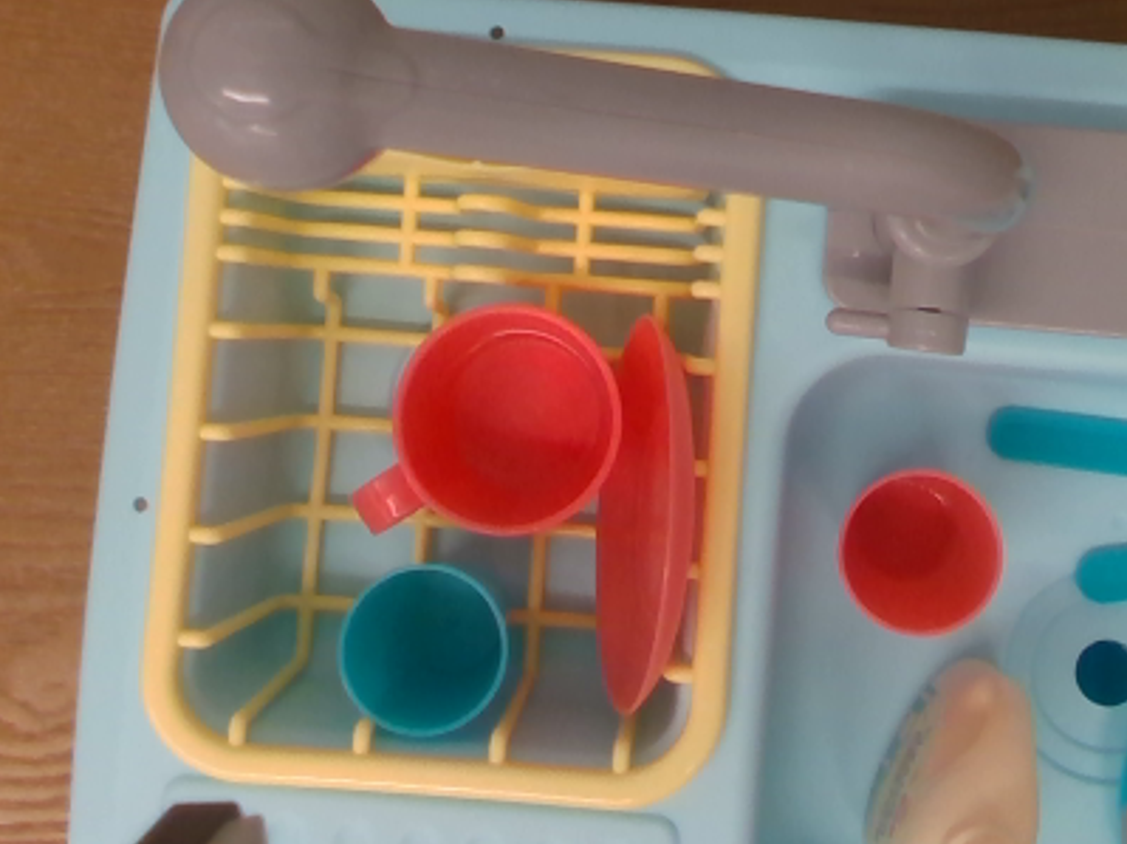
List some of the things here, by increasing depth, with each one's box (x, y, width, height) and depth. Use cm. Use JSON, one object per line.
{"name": "red plate", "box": [596, 319, 102, 395], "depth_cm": 42.5}
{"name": "teal cup", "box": [339, 565, 169, 175], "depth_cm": 46.4}
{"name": "yellow dish rack", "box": [144, 152, 619, 655], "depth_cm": 47.2}
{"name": "red cup", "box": [353, 305, 268, 231], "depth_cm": 47.5}
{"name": "red cup", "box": [839, 469, 164, 166], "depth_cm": 48.1}

